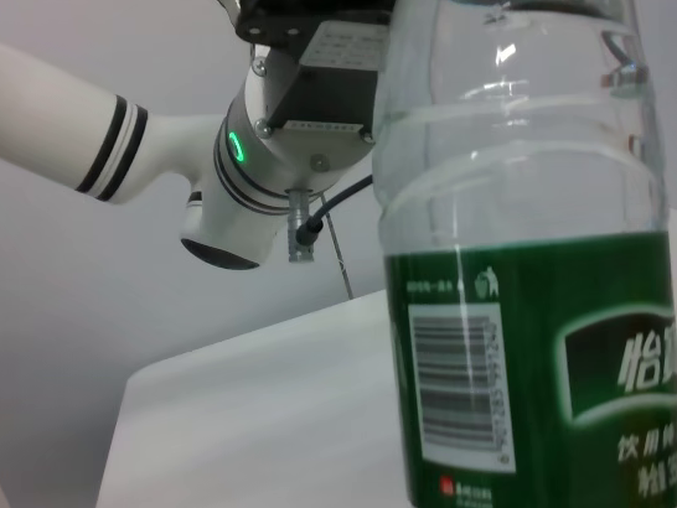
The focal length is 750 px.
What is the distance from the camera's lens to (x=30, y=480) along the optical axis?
78.7cm

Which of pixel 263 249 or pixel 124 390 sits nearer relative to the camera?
pixel 263 249

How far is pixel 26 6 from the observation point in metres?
0.678

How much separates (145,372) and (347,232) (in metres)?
0.249

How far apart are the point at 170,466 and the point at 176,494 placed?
0.145 feet

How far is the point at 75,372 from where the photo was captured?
0.766 meters

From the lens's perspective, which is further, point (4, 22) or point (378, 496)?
point (4, 22)

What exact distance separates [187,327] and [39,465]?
0.676ft

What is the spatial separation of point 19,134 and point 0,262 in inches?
15.32

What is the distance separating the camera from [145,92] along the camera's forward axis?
2.355 feet

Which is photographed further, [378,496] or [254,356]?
[254,356]

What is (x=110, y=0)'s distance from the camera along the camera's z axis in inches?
27.30

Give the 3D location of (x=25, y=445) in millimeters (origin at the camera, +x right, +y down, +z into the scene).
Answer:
(-316, 194, 776)

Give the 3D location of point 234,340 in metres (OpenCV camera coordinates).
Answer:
(-0.106, 0.088, 0.771)

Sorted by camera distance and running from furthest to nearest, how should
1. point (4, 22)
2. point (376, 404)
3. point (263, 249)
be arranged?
point (4, 22), point (376, 404), point (263, 249)

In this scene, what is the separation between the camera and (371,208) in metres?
0.800

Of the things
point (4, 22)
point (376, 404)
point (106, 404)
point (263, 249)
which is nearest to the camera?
point (263, 249)

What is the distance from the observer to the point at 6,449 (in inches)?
30.43

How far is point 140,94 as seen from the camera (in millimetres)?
717

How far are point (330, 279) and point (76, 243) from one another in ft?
0.842

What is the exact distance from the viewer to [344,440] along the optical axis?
0.519m

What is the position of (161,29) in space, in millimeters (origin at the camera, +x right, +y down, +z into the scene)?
(-164, -209, 708)

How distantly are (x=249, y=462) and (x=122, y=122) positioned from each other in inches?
10.07
